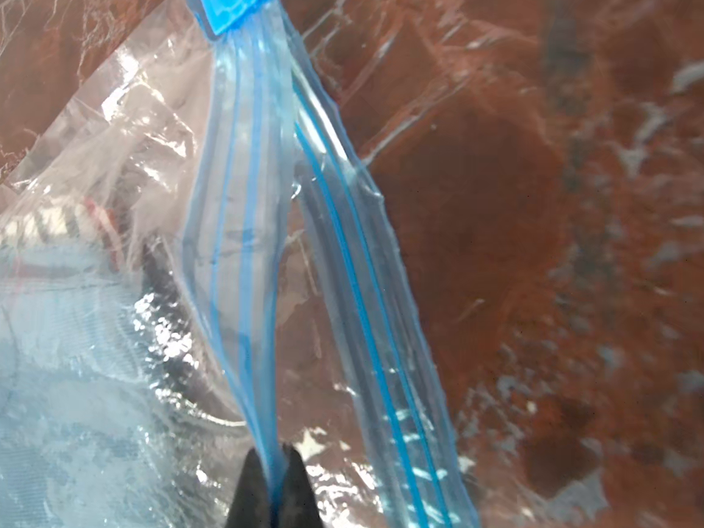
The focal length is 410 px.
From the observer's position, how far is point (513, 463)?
0.418ft

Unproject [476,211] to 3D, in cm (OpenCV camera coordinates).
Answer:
(3.5, -1.5, 13.2)

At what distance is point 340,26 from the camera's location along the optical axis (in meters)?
0.150

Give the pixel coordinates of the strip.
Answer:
(248, 181)

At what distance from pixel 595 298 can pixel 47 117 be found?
29.4cm

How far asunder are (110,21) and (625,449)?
278mm

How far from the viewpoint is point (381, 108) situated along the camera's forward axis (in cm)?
14.3

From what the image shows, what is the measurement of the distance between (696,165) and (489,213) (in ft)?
0.146

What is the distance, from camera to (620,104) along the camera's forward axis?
0.119 meters

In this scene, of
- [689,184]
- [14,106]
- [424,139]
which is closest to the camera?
[689,184]

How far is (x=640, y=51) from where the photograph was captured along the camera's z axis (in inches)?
4.65

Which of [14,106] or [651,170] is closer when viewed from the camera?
[651,170]

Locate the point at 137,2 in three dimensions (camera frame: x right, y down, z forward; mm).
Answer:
(-115, -132, 195)

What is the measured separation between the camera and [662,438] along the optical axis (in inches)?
4.58

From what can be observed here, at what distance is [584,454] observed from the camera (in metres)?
0.122

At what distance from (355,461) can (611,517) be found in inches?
2.59

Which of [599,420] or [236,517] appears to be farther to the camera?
[599,420]

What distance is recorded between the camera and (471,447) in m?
0.132
